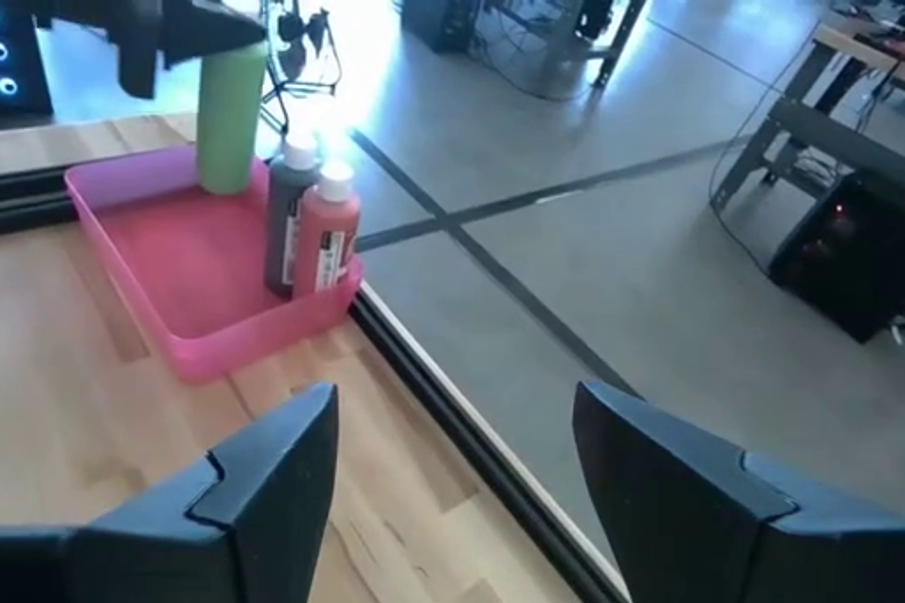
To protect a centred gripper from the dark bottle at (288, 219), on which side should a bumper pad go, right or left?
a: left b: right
a
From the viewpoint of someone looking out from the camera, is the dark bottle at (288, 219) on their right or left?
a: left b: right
a
